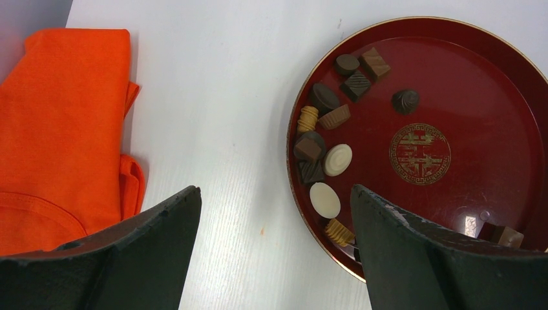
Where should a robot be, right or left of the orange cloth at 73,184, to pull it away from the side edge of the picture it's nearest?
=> right
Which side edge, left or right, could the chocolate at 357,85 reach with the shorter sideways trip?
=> right
